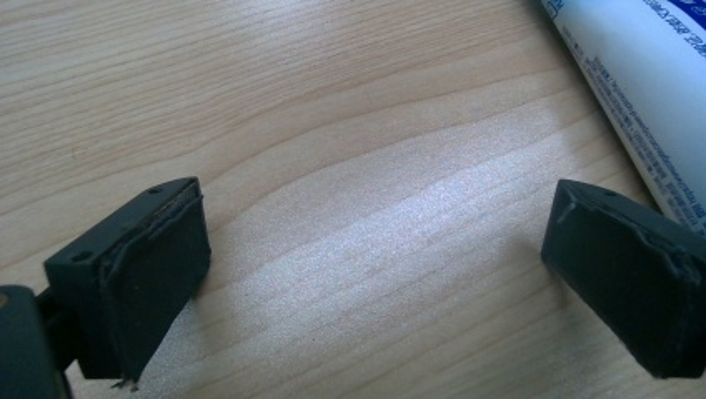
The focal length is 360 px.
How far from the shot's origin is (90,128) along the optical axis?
0.114 metres

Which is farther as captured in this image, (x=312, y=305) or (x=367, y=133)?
(x=367, y=133)

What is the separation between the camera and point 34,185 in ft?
0.348

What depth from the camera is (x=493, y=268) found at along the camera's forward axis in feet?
0.328

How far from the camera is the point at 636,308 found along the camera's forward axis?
0.062 m

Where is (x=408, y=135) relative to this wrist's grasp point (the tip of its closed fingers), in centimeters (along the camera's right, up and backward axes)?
(0.8, 2.2, -0.4)

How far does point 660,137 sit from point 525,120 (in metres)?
0.035

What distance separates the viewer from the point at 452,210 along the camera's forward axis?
0.348 feet

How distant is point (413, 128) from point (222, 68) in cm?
6.9

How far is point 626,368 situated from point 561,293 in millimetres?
22

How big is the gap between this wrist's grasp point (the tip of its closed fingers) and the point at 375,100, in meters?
0.036

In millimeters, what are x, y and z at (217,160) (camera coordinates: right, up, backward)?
(-42, 12, -111)

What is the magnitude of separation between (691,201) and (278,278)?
0.108m

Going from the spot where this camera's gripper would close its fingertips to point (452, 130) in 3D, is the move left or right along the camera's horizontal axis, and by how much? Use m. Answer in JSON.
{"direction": "right", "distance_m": 0.022}

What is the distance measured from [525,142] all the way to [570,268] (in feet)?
0.163

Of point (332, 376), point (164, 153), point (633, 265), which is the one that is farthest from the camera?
point (164, 153)

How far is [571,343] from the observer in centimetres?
9.3

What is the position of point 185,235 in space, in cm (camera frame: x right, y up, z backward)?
(-3.6, -0.8, -7.8)

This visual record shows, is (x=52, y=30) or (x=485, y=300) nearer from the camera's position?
(x=485, y=300)

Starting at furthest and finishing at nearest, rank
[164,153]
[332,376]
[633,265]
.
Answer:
1. [164,153]
2. [332,376]
3. [633,265]

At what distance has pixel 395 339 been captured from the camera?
9.2 centimetres

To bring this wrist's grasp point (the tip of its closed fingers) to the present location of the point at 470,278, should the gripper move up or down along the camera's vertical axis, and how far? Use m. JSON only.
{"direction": "down", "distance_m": 0.020}

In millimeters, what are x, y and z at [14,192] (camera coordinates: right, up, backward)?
(-99, 2, -105)

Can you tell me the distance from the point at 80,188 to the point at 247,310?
63 millimetres

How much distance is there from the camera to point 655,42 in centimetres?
10.0

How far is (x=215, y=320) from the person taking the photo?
0.306 ft

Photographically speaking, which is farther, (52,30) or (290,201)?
(52,30)
